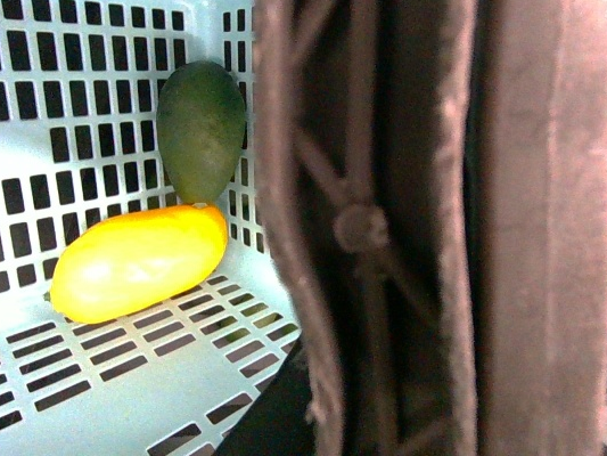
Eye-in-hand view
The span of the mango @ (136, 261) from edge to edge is 6 cm.
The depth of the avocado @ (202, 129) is 26 cm.
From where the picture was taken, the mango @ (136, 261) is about 26 cm away.
